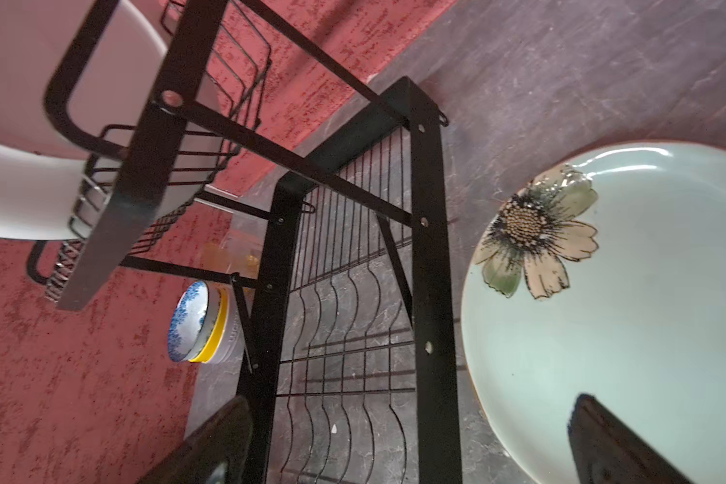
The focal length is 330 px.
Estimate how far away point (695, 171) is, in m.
0.182
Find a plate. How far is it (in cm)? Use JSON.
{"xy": [684, 281], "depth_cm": 18.6}
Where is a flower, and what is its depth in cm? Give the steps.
Pixel: (535, 232)
Edge pixels: (503, 205), (577, 261)
Size in pixels = √((577 - 503)² + (261 - 205)²) = 93 px
Physical size ≈ 6.4 cm
Distance from the camera = focal length · physical size / size in pixels = 330 · 6.4 / 93 = 22.7 cm
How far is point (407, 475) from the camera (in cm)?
28.3
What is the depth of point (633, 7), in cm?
26.0
